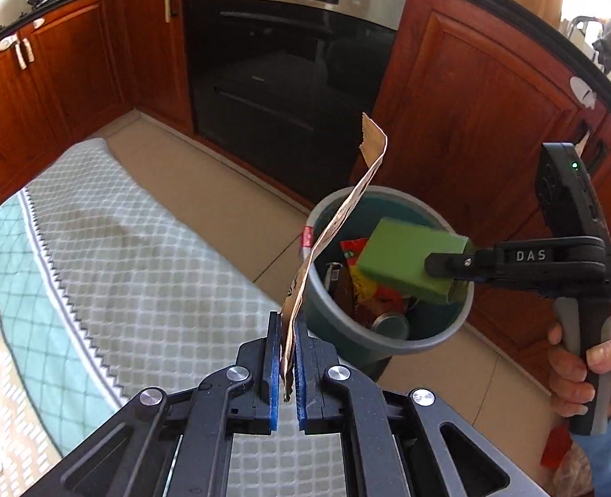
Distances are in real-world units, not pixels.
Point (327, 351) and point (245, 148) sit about 80.4 cm from each other.
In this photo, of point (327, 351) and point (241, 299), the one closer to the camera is point (327, 351).
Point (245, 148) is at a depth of 79.3 cm.
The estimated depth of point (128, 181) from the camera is 25.1 cm.
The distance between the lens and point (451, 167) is 44.6 cm.
